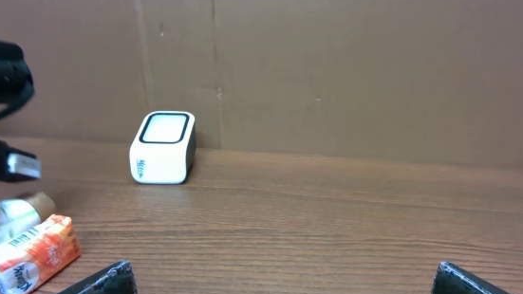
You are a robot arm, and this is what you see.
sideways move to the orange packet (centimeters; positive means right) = -24.4
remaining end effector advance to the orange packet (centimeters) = 15.5
